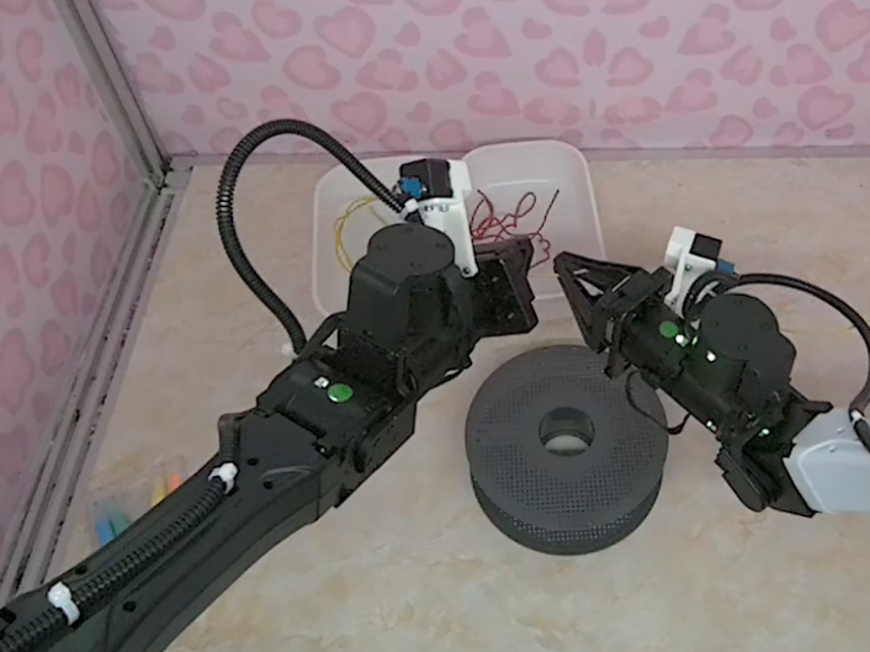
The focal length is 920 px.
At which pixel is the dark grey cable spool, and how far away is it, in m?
(582, 488), 0.863 m
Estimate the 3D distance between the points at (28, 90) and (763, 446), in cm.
84.2
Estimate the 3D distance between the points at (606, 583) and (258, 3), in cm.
75.4
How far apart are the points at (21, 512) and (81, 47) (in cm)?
52.4
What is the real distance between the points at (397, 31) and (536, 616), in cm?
67.8
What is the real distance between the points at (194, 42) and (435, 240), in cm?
67.5
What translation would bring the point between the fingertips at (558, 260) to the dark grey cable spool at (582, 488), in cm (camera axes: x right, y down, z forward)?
2.2, 21.4, 4.1
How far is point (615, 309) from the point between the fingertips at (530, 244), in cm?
10.3
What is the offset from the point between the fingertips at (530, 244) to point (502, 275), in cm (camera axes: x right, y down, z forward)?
-1.9, 2.2, -10.6
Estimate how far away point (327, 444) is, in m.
0.55
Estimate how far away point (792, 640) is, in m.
0.85
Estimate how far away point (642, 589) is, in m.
0.87
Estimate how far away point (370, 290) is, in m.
0.57
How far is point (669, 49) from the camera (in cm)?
114.1
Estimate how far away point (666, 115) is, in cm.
122.1
